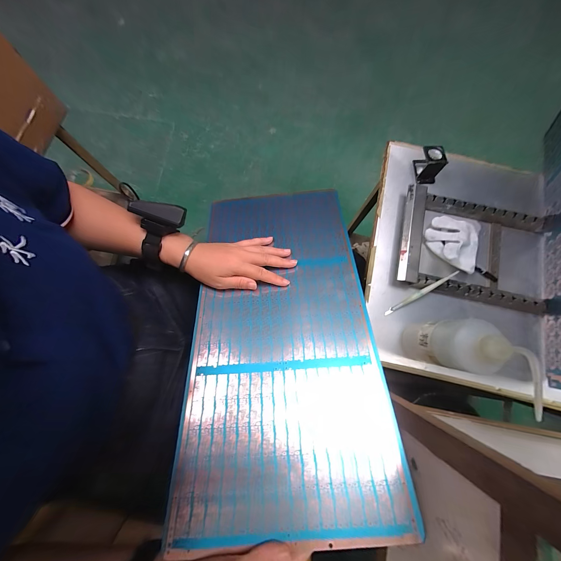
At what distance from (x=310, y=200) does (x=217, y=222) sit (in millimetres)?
183

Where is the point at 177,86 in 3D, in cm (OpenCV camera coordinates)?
(-53.7, -101.2, 128.2)

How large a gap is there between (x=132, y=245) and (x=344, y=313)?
32.0 centimetres

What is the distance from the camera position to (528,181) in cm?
50.2

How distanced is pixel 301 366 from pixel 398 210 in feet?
1.24

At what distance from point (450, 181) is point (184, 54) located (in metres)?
1.38

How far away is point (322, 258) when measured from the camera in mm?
399

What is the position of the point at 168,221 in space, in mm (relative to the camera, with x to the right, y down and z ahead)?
(-157, -83, 343)

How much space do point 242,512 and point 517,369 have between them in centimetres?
51.1

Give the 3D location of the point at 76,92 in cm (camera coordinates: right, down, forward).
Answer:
(-90.1, -82.9, 108.2)

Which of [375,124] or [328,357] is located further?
[375,124]

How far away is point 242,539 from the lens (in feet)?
0.76

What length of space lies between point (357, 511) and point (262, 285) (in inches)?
11.07

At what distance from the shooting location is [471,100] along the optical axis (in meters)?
1.35

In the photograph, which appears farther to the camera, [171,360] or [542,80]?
[542,80]

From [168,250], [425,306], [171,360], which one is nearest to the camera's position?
[168,250]

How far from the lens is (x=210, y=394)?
30.4cm

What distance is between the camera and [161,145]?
104.9 cm

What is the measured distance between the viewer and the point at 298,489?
0.25 meters

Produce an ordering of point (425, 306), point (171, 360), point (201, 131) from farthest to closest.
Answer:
point (201, 131), point (425, 306), point (171, 360)

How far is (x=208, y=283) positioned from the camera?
1.206ft

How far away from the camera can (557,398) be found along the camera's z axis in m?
0.43

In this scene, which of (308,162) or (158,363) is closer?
(158,363)
